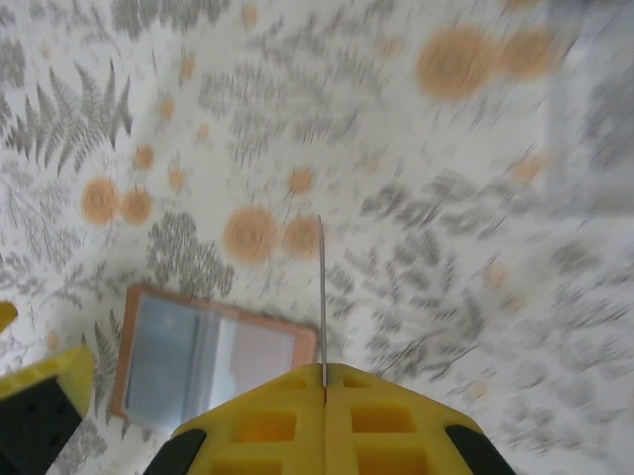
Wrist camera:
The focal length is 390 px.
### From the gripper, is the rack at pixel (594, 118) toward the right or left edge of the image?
Right

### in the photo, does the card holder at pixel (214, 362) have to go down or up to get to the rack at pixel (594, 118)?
Up

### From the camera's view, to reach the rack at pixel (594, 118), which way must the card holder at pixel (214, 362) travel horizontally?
Right

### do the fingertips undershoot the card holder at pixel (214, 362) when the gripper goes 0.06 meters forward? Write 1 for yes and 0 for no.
1

